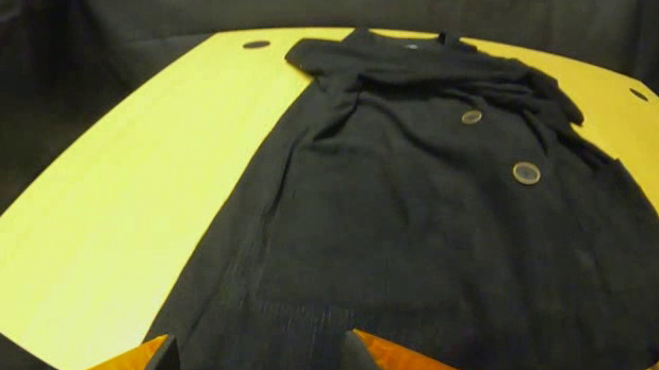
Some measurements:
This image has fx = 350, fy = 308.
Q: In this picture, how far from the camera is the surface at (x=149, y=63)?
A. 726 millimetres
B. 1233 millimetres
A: A. 726 millimetres
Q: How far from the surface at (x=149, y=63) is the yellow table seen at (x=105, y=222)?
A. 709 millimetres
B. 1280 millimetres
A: A. 709 millimetres
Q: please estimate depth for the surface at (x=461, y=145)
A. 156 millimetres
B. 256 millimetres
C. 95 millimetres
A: B. 256 millimetres
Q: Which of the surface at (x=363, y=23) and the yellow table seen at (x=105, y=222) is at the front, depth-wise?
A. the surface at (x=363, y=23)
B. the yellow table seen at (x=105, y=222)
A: B. the yellow table seen at (x=105, y=222)
